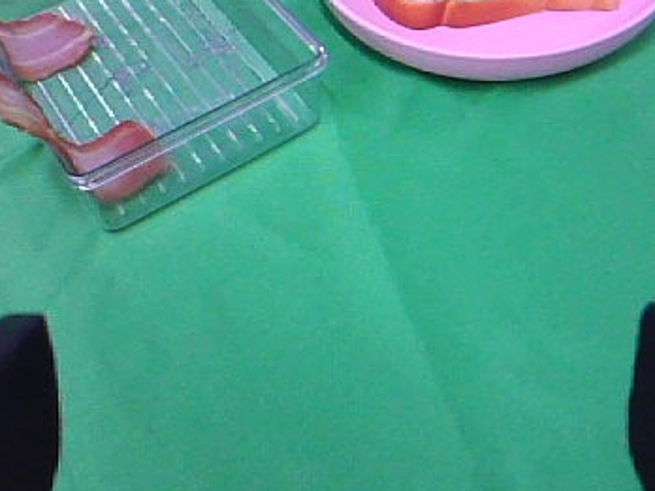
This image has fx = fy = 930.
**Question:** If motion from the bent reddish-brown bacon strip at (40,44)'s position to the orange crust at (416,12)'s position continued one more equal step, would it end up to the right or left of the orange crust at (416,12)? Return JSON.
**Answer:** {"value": "right"}

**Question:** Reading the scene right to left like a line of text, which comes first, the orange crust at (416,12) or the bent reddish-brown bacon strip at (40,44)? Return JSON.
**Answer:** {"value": "the orange crust"}

